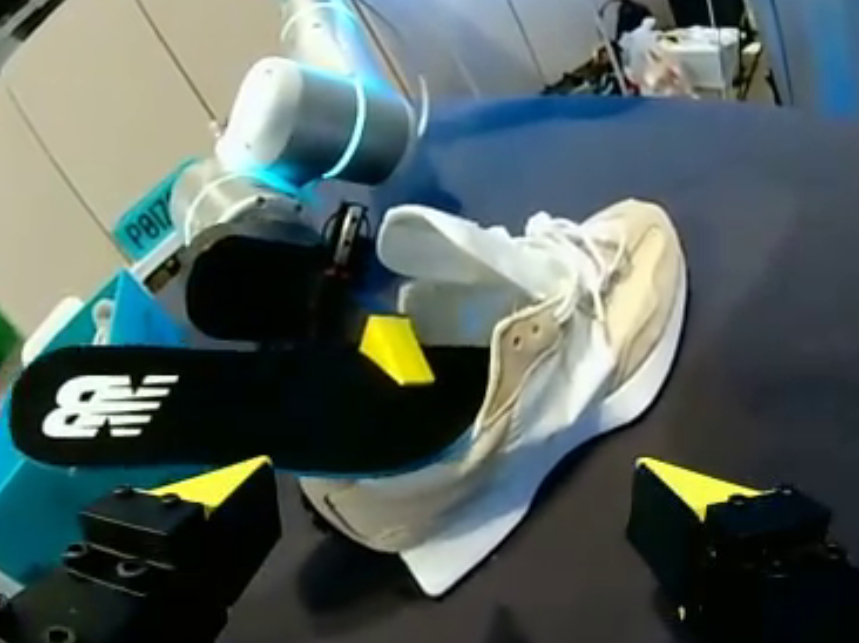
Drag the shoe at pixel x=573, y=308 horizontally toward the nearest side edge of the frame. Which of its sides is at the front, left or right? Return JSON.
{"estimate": "right"}

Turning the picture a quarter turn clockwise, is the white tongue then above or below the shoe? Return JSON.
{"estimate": "above"}

